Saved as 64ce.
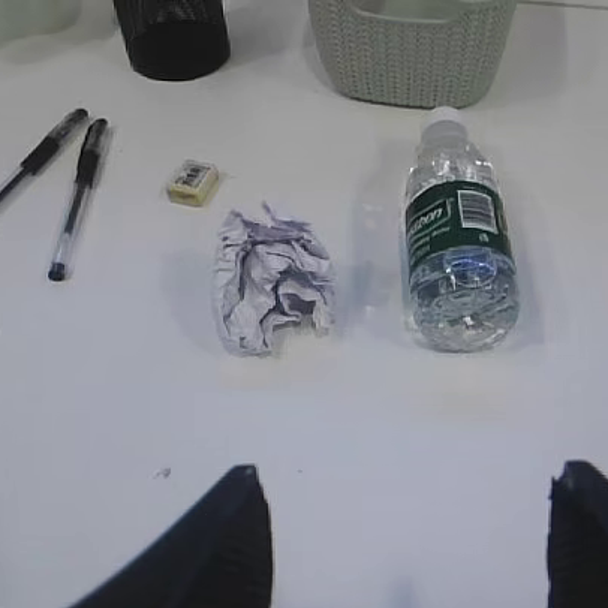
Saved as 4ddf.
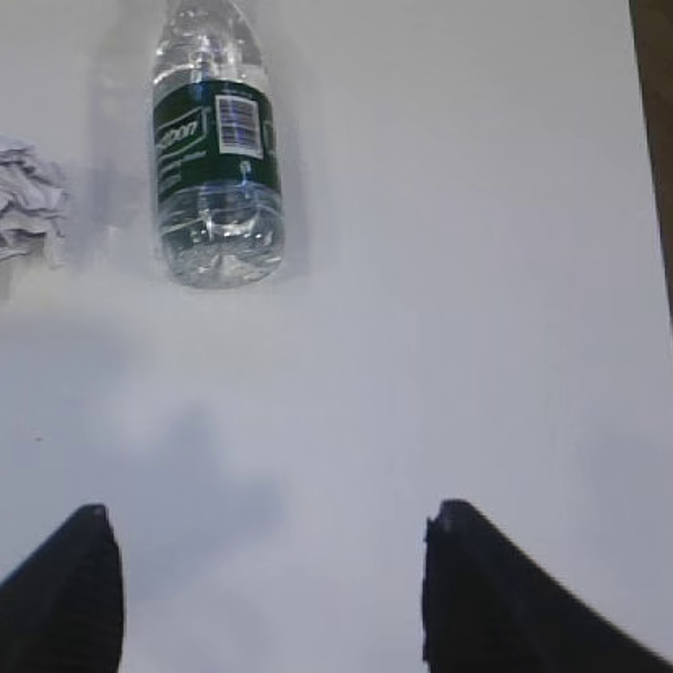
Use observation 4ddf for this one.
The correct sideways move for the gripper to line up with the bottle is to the left.
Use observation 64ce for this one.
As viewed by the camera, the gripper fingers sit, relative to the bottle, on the left.
